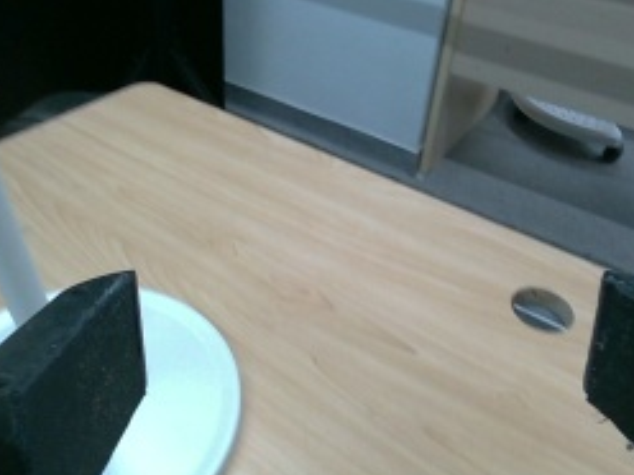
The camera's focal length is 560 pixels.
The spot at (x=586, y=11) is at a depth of 126.0 centimetres.
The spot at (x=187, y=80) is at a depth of 161.0 centimetres.
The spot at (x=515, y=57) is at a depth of 140.2 centimetres.
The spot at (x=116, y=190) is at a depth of 53.7 centimetres.
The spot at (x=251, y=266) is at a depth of 46.4 centimetres.
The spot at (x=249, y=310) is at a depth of 42.6 centimetres.
